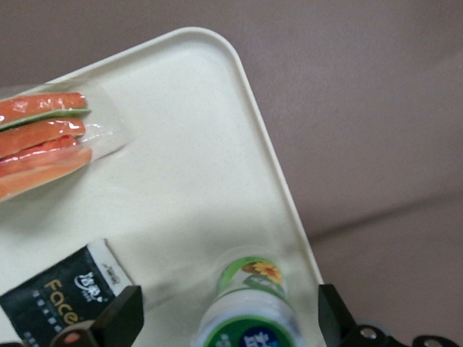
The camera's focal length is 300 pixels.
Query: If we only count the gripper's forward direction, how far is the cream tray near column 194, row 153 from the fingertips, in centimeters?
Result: 6.9 centimeters
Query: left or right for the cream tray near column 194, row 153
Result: left
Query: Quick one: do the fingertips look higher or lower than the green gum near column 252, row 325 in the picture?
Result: higher
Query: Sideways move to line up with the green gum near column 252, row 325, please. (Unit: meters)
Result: right 0.010 meters
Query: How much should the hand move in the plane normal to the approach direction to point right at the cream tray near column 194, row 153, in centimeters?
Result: left 3.2 centimeters; up 6.8 centimeters
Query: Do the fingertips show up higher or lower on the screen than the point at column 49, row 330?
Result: higher
